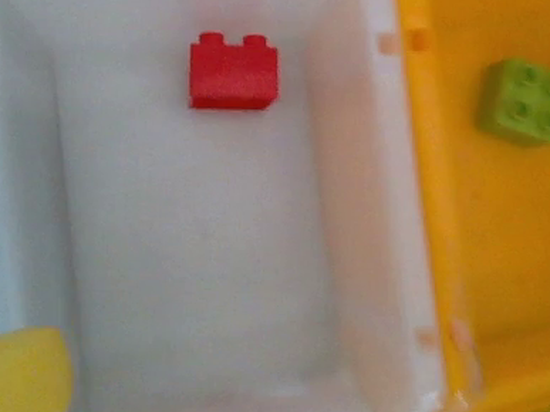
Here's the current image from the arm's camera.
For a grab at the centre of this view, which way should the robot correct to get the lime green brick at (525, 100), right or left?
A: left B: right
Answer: B
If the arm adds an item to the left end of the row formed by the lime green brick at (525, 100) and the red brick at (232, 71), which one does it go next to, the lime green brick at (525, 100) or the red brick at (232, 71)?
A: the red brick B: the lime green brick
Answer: A
